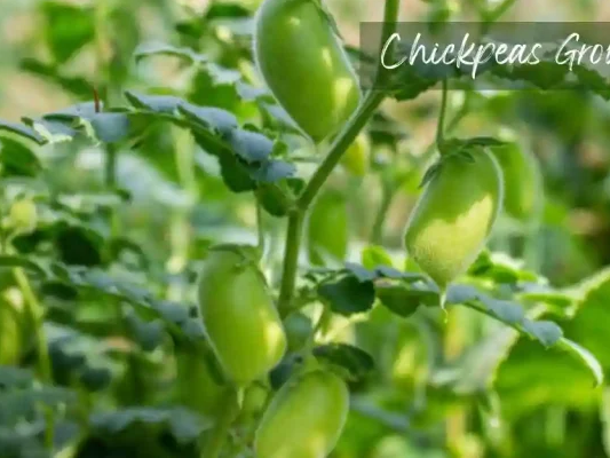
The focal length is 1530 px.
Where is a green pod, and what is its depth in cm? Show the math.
Position in the image: (239, 315)
Opposite edges: (221, 246), (256, 378)
Size in the image = √((256 − 221)² + (378 − 246)²) = 137 px
Real size ≈ 2.3 cm
Distance = focal length × real size / size in the image = 1530 × 2.3 / 137 = 25.7 cm
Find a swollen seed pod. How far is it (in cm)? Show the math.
Position in the image: (454, 214)
Opposite edges: (429, 275), (482, 150)
Size in the image = √((482 − 429)² + (275 − 150)²) = 136 px
Real size ≈ 2.3 cm
Distance = focal length × real size / size in the image = 1530 × 2.3 / 136 = 25.9 cm
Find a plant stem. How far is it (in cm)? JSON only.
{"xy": [23, 291], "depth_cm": 33.0}
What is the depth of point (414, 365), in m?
0.406
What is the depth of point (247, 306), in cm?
26.2
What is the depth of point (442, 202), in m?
0.258
